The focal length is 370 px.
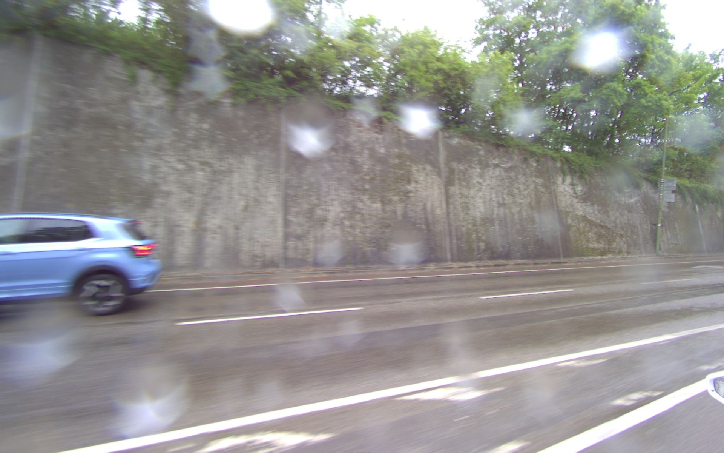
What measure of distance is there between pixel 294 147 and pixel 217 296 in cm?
479

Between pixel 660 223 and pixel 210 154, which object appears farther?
pixel 660 223

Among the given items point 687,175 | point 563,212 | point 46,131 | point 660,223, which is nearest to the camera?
point 46,131

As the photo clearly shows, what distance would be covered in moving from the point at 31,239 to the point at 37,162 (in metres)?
4.37

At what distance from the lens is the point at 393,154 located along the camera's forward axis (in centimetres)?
1307

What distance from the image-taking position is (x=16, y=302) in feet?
17.8

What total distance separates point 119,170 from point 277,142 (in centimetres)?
418

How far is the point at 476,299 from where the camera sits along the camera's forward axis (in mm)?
7677

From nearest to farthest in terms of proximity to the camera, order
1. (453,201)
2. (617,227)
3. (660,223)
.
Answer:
(453,201)
(617,227)
(660,223)

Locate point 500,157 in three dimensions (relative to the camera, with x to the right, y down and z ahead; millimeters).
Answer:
(5656, -2867, 15417)

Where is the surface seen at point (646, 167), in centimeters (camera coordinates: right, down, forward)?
(1641, -349, 2162)

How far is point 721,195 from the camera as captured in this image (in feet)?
75.2

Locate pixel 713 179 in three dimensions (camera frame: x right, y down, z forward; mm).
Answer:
(22730, -3104, 24215)

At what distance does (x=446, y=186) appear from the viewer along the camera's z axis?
546 inches

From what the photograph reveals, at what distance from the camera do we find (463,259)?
13.6 meters

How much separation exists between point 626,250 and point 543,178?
5996mm

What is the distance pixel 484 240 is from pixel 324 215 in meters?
6.48

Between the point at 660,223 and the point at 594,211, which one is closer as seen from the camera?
the point at 594,211

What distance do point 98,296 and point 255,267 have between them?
4634 millimetres

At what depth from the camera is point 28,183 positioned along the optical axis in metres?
8.50

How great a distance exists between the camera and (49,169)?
872cm

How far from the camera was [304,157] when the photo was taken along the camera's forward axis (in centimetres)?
1163

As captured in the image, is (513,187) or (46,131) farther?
(513,187)
